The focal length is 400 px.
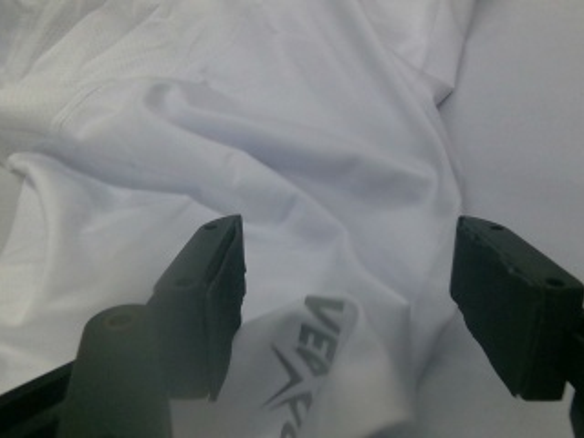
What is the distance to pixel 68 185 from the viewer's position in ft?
0.594

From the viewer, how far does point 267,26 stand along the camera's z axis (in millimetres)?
223

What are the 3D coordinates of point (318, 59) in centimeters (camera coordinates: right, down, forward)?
(1.4, -8.1, 20.1)

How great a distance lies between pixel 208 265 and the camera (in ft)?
0.258

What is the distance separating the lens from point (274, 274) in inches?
5.38

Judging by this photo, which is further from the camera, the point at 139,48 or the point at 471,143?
the point at 139,48

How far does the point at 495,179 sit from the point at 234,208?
0.350 ft

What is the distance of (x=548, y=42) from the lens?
190 mm

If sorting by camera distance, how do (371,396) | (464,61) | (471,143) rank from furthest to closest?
(464,61) > (471,143) > (371,396)

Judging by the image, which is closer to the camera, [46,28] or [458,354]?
[458,354]

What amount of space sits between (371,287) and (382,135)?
0.250 ft

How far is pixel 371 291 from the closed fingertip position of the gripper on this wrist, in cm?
2.4

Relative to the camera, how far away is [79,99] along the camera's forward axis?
0.210 metres

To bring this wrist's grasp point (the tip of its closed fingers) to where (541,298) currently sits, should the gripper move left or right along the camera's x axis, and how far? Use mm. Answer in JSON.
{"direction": "right", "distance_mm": 27}

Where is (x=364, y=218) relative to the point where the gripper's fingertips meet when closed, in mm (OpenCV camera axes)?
(14, -7, 47)

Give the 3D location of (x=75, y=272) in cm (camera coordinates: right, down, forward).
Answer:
(-8.1, 2.0, 15.3)

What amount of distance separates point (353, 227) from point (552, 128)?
97 mm

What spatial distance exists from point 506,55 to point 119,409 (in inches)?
8.49

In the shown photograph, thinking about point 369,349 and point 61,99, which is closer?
point 369,349

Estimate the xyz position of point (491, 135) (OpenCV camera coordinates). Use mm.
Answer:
(86, -36, 165)

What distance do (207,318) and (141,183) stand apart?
0.425 ft

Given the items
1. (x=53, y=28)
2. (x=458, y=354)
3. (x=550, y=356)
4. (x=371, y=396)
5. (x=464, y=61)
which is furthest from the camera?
(x=53, y=28)

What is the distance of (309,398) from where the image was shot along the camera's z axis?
10.2 centimetres

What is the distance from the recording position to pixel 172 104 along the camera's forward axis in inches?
7.60

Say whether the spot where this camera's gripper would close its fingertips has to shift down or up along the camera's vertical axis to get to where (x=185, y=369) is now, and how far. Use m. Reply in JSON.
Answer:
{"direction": "down", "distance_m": 0.018}

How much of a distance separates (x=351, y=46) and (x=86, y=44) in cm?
15.9

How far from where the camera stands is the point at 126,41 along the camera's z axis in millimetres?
238
